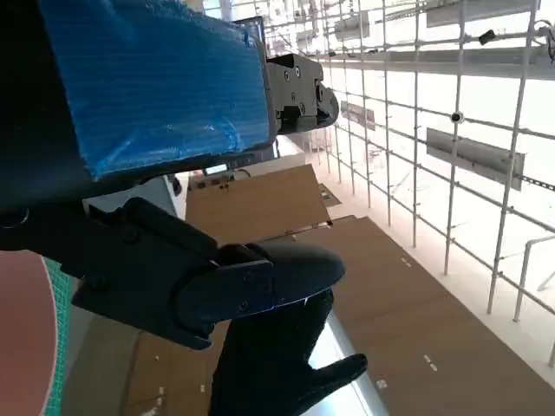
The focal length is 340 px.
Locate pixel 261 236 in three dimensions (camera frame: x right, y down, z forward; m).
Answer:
(-0.152, 0.262, 3.450)

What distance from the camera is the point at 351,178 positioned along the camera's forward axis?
4.348m

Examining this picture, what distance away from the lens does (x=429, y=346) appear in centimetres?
197.6

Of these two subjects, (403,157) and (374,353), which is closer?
(374,353)

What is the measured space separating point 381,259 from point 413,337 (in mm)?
779

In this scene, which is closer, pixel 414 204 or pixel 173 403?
pixel 173 403

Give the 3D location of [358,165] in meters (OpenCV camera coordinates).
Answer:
(1.006, -0.554, 4.173)

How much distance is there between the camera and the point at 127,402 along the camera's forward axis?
2022 mm

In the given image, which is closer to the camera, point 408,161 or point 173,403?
point 173,403

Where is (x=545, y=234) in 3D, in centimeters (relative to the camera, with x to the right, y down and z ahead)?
(167.4, 15.1, 209.9)

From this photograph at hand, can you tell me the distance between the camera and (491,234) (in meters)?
2.476

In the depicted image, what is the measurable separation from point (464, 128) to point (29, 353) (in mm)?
2767

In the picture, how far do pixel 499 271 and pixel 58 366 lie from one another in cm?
277.6

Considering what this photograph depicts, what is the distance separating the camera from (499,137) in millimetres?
2182

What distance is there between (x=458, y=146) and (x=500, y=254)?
835 millimetres

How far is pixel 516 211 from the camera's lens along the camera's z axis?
7.223 ft

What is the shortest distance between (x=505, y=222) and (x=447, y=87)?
3.455ft

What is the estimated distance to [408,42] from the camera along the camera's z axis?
2.726 metres

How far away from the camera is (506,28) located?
1.971m

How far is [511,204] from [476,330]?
89.0cm

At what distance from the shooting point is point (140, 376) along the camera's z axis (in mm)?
2180
